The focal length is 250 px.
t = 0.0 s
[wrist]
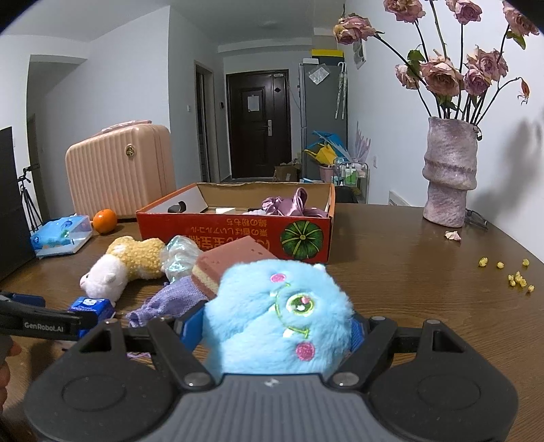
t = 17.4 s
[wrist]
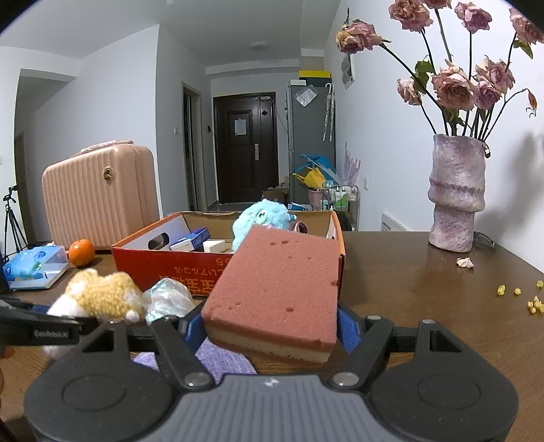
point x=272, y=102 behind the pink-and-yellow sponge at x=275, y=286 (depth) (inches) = 159
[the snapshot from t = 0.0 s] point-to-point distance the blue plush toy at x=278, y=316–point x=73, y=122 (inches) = 155
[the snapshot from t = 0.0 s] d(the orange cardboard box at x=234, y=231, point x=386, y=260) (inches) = 9
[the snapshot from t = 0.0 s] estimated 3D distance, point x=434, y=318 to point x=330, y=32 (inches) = 155
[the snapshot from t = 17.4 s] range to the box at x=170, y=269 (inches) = 12
